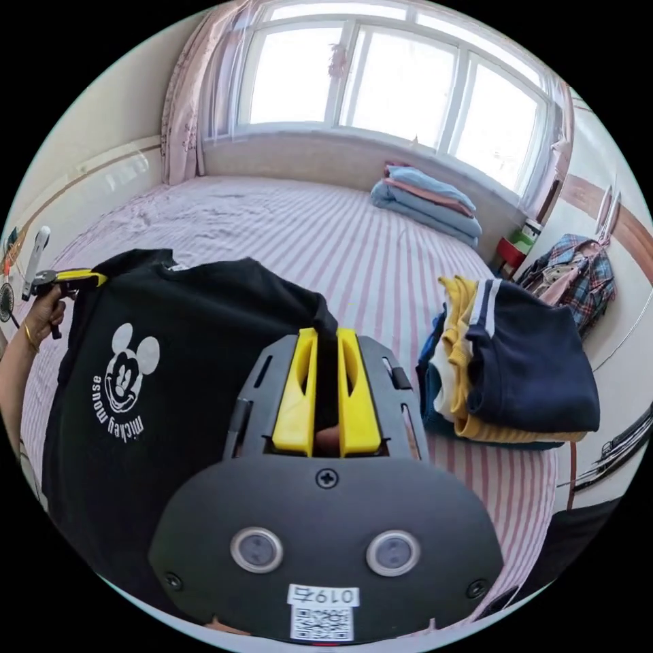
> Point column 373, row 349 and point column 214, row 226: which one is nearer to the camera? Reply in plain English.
Looks like point column 373, row 349.
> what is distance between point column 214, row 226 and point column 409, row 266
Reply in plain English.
roughly 23.1 inches
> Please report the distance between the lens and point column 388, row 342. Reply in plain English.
Point column 388, row 342 sits about 11.9 inches away.
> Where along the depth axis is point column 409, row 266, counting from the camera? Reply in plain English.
It's roughly 18.2 inches from the lens.
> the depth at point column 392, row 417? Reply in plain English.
It's roughly 2.6 inches from the lens.
